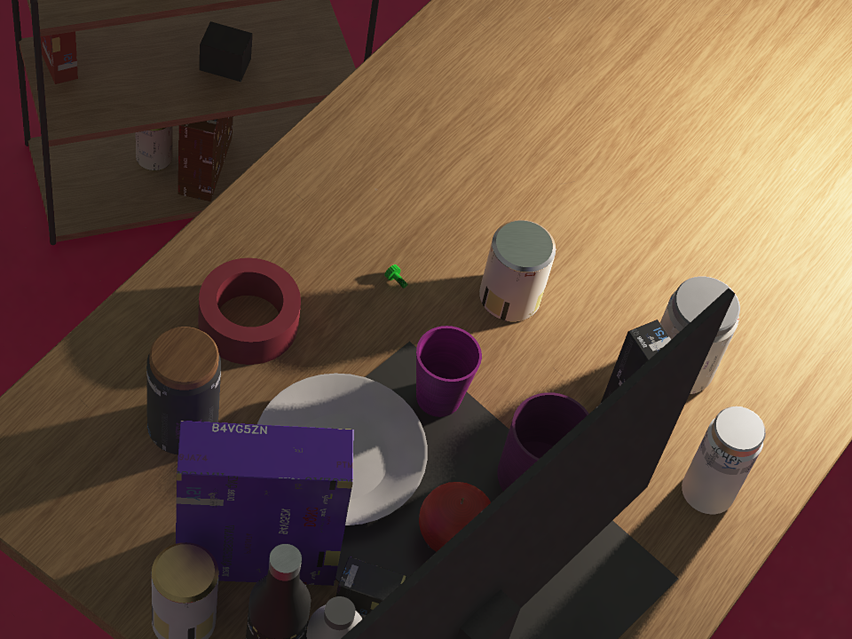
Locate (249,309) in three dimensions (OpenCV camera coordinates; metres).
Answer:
(-0.205, -0.012, 2.164)

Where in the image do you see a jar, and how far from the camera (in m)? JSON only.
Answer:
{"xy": [723, 460], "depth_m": 1.984}

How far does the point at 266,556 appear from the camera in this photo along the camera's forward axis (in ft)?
6.294

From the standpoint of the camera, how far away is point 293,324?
6.909ft

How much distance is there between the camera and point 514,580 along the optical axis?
1719 millimetres

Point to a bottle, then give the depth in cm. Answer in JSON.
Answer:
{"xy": [280, 599], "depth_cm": 177.3}

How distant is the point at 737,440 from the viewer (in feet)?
6.468

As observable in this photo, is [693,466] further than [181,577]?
Yes

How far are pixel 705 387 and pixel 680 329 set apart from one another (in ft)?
0.398

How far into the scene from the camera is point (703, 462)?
201.7 cm

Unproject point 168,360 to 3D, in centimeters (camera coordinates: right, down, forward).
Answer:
(-26.9, 4.3, 193.5)

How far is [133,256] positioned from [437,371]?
1282 millimetres

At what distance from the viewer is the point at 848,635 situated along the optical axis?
119.44 inches

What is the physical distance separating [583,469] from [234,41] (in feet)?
5.485

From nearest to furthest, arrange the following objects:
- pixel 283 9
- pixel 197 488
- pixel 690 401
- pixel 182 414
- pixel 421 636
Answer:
pixel 421 636 < pixel 197 488 < pixel 182 414 < pixel 690 401 < pixel 283 9

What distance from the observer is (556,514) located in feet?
5.467

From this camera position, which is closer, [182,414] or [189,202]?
[182,414]

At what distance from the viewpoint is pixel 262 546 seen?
6.233 ft

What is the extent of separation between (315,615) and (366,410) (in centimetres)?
32.1
